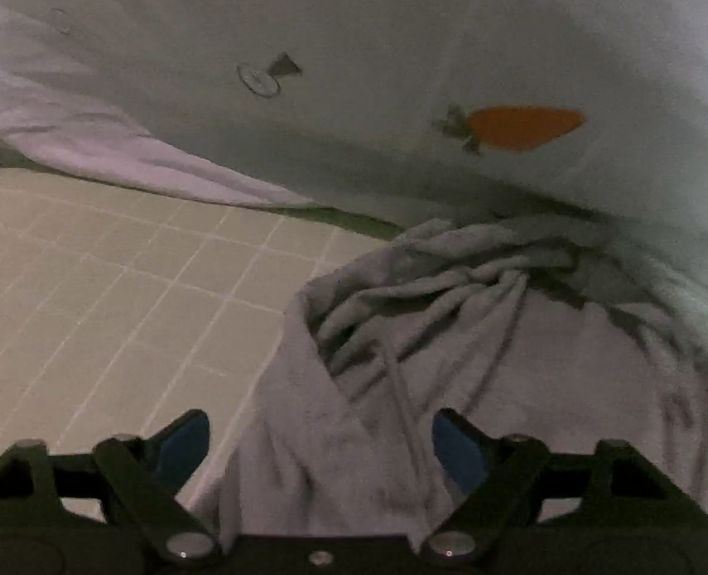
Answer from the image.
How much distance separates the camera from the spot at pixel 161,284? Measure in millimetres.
It's 244 millimetres away.

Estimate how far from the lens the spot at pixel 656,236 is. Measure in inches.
Maybe 8.3 inches.

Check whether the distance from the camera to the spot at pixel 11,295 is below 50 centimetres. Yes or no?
Yes.

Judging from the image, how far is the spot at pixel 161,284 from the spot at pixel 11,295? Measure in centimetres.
They're about 11.3 centimetres apart.

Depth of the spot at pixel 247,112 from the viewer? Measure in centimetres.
Roughly 27.2 centimetres.

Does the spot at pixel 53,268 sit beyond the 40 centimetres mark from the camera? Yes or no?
No.

